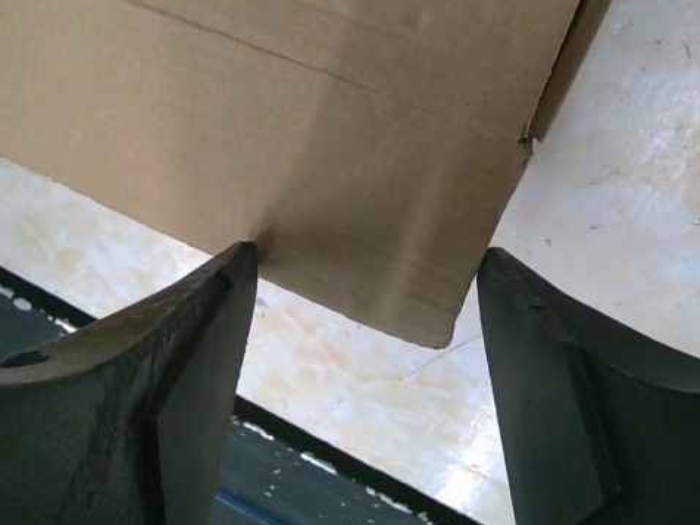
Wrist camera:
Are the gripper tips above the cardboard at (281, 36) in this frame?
no
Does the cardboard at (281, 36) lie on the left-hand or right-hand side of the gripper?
left
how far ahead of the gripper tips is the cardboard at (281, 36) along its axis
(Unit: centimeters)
3.0
